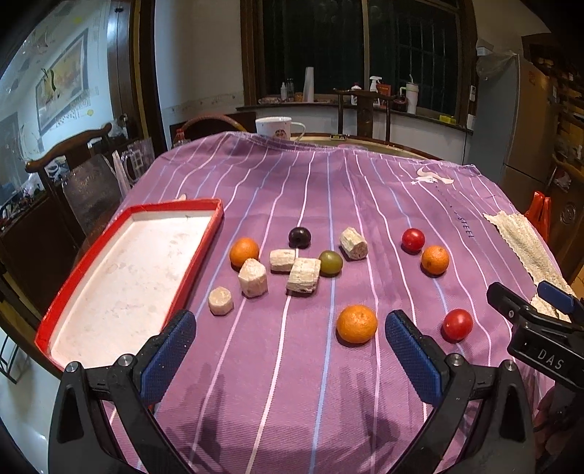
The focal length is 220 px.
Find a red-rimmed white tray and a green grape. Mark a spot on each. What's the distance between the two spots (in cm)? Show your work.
Red-rimmed white tray: pixel (137, 275), depth ~ 24.2 cm
Green grape: pixel (331, 262), depth ~ 23.4 cm
Gap in the image plane ~ 24.5 cm
Depth gap = 24.2 - 23.4 = 0.8 cm
Straight-line distance = sqrt(gap in the image plane**2 + depth gap**2) = sqrt(24.5**2 + 0.8**2) = 24.5 cm
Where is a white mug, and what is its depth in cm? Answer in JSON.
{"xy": [274, 127], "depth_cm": 54.1}
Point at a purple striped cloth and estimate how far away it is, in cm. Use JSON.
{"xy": [266, 392], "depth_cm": 14.5}
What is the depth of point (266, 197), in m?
0.377
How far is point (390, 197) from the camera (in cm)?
38.0
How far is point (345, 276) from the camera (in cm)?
24.0
